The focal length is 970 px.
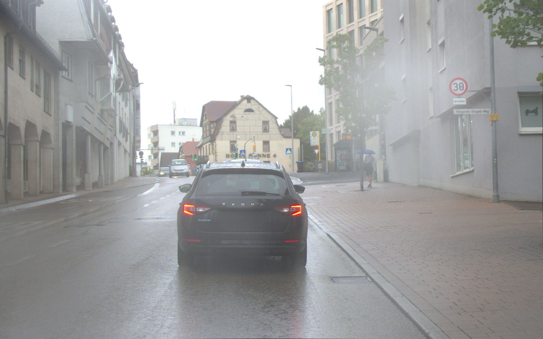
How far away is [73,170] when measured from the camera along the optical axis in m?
57.0

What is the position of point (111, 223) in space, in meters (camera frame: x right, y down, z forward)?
(-3.91, 1.40, 23.94)

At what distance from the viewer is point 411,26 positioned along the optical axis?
4447cm

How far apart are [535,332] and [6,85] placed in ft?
98.3

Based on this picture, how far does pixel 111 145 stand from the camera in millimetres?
58376

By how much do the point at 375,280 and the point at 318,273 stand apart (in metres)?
0.73

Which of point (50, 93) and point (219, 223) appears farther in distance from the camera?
point (50, 93)

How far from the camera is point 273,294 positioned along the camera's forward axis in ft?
39.3

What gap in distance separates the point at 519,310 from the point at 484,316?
0.46 m

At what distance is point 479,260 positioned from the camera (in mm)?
13628

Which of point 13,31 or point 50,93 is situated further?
point 50,93

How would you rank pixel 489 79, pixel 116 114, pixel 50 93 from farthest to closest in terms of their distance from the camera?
pixel 116 114 > pixel 50 93 > pixel 489 79

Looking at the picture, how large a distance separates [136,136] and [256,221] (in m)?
65.2

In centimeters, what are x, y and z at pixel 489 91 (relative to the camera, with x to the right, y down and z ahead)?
(659, -222, 2905)

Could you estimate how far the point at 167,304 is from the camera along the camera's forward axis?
10112 millimetres

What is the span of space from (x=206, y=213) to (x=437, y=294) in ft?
10.4

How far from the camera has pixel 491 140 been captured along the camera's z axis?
3128cm

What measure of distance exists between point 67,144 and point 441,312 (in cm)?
3942

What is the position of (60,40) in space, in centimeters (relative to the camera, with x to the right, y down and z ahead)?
(-1026, -610, 4743)

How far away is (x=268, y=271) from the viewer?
12232mm

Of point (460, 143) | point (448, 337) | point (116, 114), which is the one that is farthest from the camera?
point (116, 114)

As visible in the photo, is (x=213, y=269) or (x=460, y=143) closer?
(x=213, y=269)

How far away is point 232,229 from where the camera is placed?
12.2 metres
